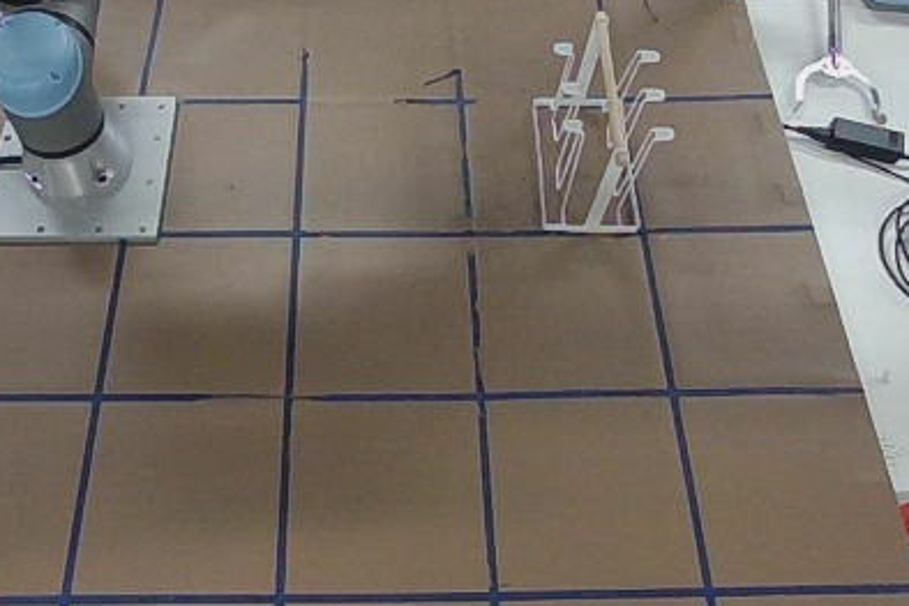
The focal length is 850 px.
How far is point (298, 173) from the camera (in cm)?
123.2
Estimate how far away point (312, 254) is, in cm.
116.6
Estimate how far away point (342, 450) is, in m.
1.03
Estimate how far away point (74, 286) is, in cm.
114.5
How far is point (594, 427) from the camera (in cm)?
103.9
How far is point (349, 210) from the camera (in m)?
1.20
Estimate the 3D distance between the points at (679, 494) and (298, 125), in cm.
73.3
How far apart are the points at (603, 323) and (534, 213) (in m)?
0.19
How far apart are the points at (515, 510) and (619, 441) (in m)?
0.16
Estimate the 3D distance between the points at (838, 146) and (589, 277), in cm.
51.4
